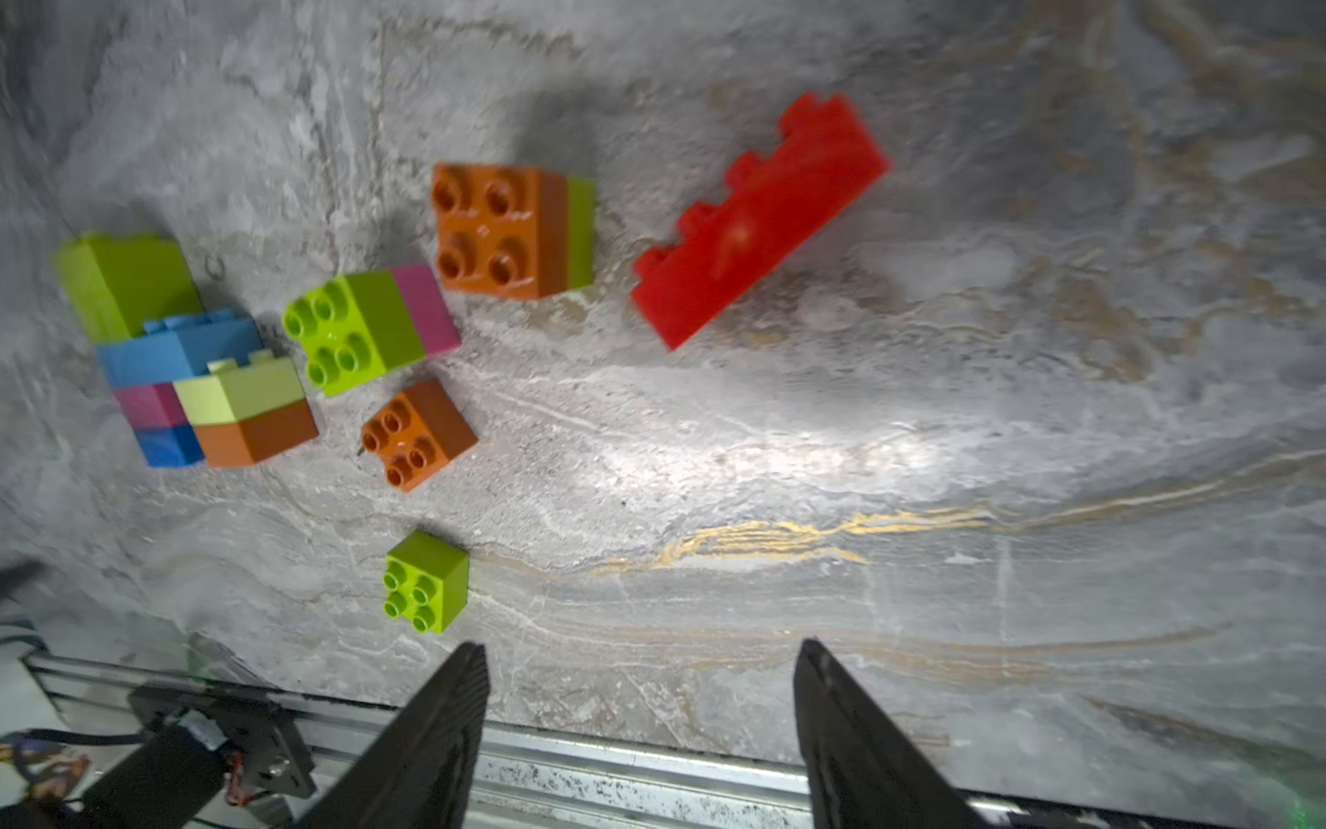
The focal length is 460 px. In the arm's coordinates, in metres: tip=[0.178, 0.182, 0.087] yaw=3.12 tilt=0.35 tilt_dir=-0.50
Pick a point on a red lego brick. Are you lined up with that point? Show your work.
Red lego brick: at (789, 191)
Going straight down, the gripper lands at: (716, 485)
Error right in the picture ≈ 0.018 m
Error up in the picture ≈ 0.089 m
Picture right, in the arm's axes = (cos(yaw), sin(yaw)) = (cos(3.12), sin(3.12)) = (-1.000, 0.022)
Picture up, in the arm's axes = (-sin(yaw), cos(yaw)) = (-0.022, -1.000)
Move = error right * picture right + error up * picture up = 0.018 * (-1.000, 0.022) + 0.089 * (-0.022, -1.000) = (-0.020, -0.089) m
Goal = tip + move = (0.178, 0.182) + (-0.020, -0.089) = (0.158, 0.093) m
Length of the move = sqrt((-0.020)^2 + (-0.089)^2) = 0.091 m
Lined up (within 0.02 m)? 0.091 >= 0.02, so no
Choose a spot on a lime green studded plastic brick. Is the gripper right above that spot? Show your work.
Lime green studded plastic brick: at (347, 320)
Going straight down, the gripper lands at: (716, 485)
Error right in the picture ≈ -0.117 m
Error up in the picture ≈ 0.055 m
Picture right, in the arm's axes = (cos(yaw), sin(yaw)) = (cos(3.12), sin(3.12)) = (-1.000, 0.022)
Picture up, in the arm's axes = (-sin(yaw), cos(yaw)) = (-0.022, -1.000)
Move = error right * picture right + error up * picture up = -0.117 * (-1.000, 0.022) + 0.055 * (-0.022, -1.000) = (0.116, -0.058) m
Goal = tip + move = (0.178, 0.182) + (0.116, -0.058) = (0.294, 0.124) m
Length of the move = sqrt(0.116^2 + (-0.058)^2) = 0.130 m
Lined up (within 0.02 m)? 0.130 >= 0.02, so no
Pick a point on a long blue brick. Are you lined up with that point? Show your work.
Long blue brick: at (181, 343)
Going straight down, the gripper lands at: (716, 485)
Error right in the picture ≈ -0.222 m
Error up in the picture ≈ 0.041 m
Picture right, in the arm's axes = (cos(yaw), sin(yaw)) = (cos(3.12), sin(3.12)) = (-1.000, 0.022)
Picture up, in the arm's axes = (-sin(yaw), cos(yaw)) = (-0.022, -1.000)
Move = error right * picture right + error up * picture up = -0.222 * (-1.000, 0.022) + 0.041 * (-0.022, -1.000) = (0.221, -0.046) m
Goal = tip + move = (0.178, 0.182) + (0.221, -0.046) = (0.399, 0.136) m
Length of the move = sqrt(0.221^2 + (-0.046)^2) = 0.226 m
Lined up (within 0.02 m)? 0.226 >= 0.02, so no
